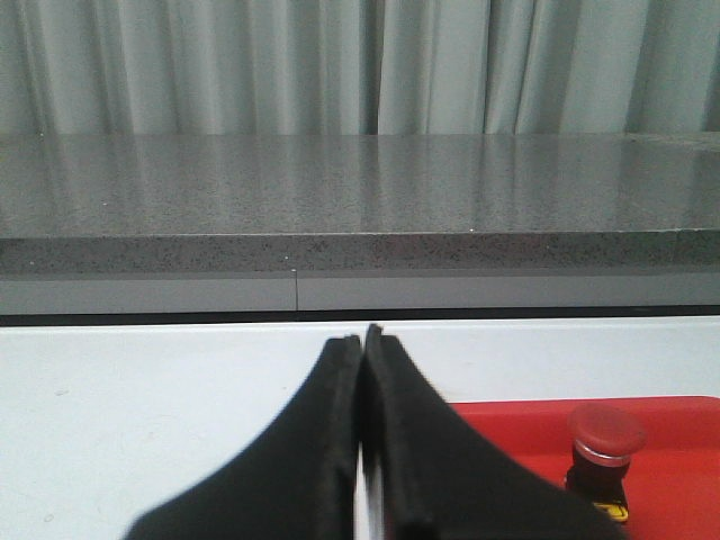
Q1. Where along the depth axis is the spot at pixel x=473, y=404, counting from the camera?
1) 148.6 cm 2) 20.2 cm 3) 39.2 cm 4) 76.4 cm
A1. 3

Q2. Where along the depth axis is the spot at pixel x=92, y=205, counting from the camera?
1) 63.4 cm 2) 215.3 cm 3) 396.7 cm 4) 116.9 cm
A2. 1

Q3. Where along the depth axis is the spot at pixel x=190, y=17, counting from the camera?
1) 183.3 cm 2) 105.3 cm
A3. 2

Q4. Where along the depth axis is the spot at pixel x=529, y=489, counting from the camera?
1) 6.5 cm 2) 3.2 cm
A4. 1

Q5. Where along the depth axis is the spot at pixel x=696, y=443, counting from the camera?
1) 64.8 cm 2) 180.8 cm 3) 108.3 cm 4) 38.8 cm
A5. 4

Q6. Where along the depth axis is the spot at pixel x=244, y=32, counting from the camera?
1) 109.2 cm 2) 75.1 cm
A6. 1

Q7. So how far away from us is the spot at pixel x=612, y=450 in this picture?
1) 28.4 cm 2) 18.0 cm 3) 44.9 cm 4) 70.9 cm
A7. 1

